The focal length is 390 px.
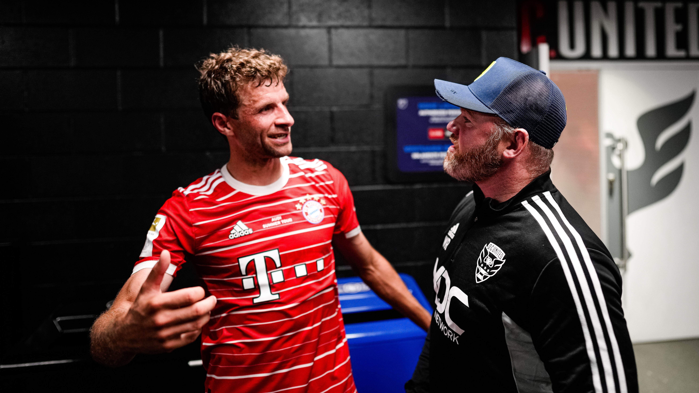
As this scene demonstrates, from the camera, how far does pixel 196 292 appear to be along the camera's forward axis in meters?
0.66

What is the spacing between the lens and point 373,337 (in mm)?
1485

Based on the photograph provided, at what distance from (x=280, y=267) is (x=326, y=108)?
116cm

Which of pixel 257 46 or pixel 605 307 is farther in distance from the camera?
pixel 257 46

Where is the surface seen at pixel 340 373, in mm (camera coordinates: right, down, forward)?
(-29, 546, 1202)

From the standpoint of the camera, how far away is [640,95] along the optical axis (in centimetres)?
275

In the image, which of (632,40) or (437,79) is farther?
(632,40)

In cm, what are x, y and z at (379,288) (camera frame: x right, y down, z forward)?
(11, 33, 138)

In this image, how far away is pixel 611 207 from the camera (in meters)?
2.73

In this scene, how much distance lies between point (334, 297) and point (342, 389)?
0.28 metres

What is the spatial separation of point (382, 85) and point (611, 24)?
5.94 feet

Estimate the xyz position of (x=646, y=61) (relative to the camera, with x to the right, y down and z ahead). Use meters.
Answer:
(2.10, -0.95, 2.74)

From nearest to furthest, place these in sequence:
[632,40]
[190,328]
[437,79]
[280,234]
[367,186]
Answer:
[190,328] < [280,234] < [437,79] < [367,186] < [632,40]

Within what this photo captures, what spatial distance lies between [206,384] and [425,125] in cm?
162

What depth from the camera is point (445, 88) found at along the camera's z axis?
3.43 feet

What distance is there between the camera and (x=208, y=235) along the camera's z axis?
113 cm

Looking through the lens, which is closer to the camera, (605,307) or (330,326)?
(605,307)

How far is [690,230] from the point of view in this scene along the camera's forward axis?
285 centimetres

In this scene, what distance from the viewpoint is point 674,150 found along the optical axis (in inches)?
111

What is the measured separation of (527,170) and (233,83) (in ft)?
2.89

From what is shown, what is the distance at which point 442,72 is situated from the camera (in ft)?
7.11

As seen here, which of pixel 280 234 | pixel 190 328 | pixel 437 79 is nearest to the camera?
pixel 190 328

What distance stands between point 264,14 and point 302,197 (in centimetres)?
124
